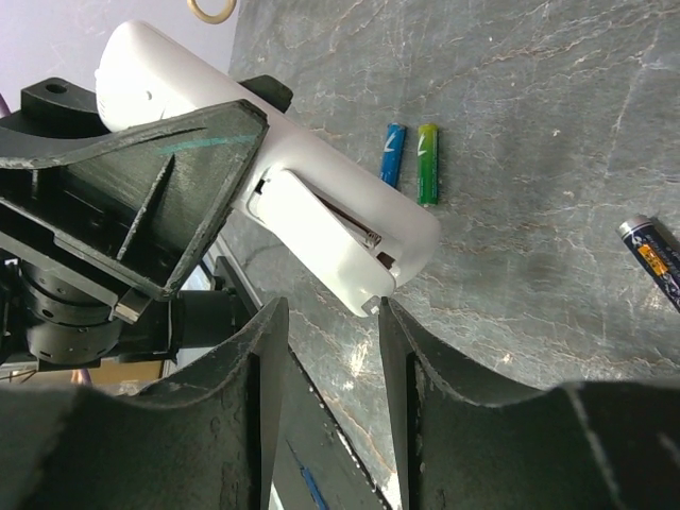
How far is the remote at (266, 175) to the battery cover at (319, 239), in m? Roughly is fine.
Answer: 0.03 m
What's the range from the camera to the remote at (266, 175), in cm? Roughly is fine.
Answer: 15 cm
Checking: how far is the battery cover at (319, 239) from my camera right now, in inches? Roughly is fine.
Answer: 6 in
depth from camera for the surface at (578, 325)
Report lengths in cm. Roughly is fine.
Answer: 15 cm
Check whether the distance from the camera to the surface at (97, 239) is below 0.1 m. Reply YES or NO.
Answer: NO
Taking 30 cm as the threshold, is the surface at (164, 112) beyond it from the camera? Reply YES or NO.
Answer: NO
